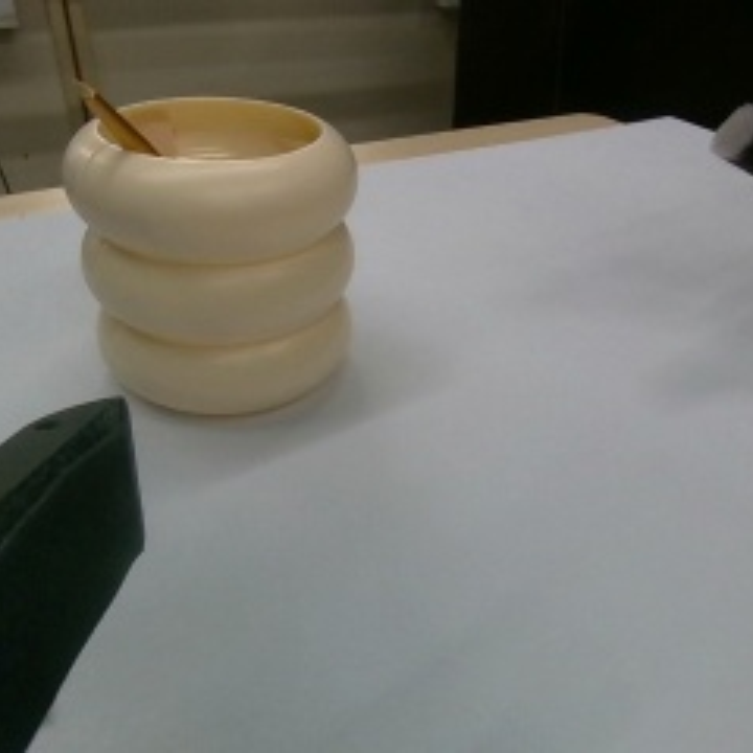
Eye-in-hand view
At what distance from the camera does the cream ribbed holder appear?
21.9 centimetres
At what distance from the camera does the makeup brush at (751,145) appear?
27.2 centimetres
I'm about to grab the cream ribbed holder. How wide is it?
9.6 centimetres
